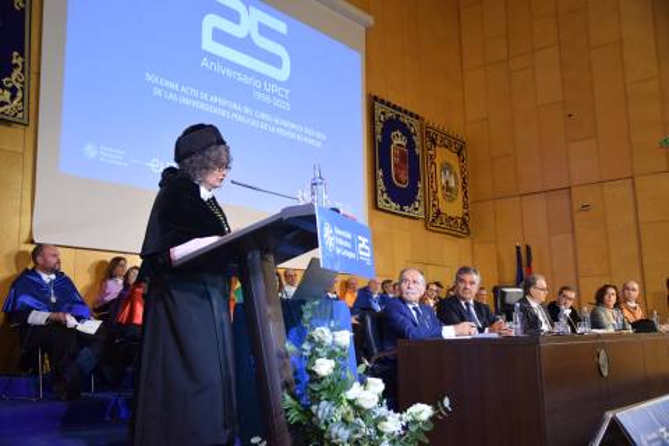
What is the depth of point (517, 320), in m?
3.258
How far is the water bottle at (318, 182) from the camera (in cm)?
210.8
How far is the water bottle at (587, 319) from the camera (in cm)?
392.1
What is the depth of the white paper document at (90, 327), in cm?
425.0
